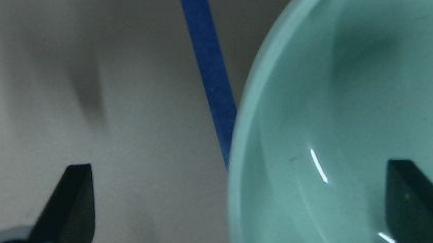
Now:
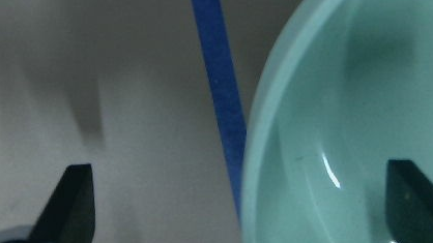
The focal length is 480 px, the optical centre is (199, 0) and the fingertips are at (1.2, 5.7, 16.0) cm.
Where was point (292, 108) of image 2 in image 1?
[281, 111]
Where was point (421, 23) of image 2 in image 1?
[404, 24]
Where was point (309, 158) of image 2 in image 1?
[301, 158]
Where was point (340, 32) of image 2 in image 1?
[325, 35]
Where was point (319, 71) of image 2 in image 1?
[306, 75]
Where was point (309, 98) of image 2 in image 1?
[297, 101]
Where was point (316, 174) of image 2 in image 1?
[308, 173]
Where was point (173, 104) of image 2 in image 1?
[172, 112]
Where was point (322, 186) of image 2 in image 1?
[314, 185]
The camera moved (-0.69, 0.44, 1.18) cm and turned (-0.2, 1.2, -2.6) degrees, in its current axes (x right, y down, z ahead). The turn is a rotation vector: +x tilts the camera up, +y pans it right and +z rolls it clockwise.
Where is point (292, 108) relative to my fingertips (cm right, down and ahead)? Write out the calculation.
In image 1: (281, 111)
Lens distortion: small
With the camera's turn undone = (281, 111) rotated by (0.2, -1.2, 2.6) degrees = (266, 112)
Disparity in x = 266 - 292 = -26 px
Pixels from centre = 266 - 199 = 67 px
Depth = (focal length * move right - pixels from centre * move ahead) / disparity = (480 * (-0.69) - 67 * 1.18) / (-26) = (-331.2 - 79.06) / (-26) = -410.26 / (-26) = 15.8 cm
Right of the camera = (x - centre x) * depth / focal length = (292 - 199) * 15.8 / 480 = 3.1 cm
Down from the camera = (y - centre y) * depth / focal length = (108 - 0) * 15.8 / 480 = 3.6 cm
Offset = (right, down, depth) - fingertips = (3.1, 3.6, 15.8) - (1.2, 5.7, 16.0) = (1.9, -2.1, -0.2) cm
Would the fingertips close on that exact spot? no
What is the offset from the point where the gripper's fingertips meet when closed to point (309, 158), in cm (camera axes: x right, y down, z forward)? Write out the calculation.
In image 1: (301, 158)
Lens distortion: small
With the camera's turn undone = (301, 158) rotated by (0.2, -1.2, 2.6) degrees = (283, 160)
Disparity in x = 283 - 309 = -26 px
Pixels from centre = 283 - 199 = 84 px
Depth = (focal length * move right - pixels from centre * move ahead) / disparity = (480 * (-0.69) - 84 * 1.18) / (-26) = (-331.2 - 99.12) / (-26) = -430.32 / (-26) = 16.6 cm
Right of the camera = (x - centre x) * depth / focal length = (309 - 199) * 16.6 / 480 = 3.8 cm
Down from the camera = (y - centre y) * depth / focal length = (158 - 0) * 16.6 / 480 = 5.5 cm
Offset = (right, down, depth) - fingertips = (3.8, 5.5, 16.6) - (1.2, 5.7, 16.0) = (2.6, -0.2, 0.6) cm
Would the fingertips close on that exact spot? maybe
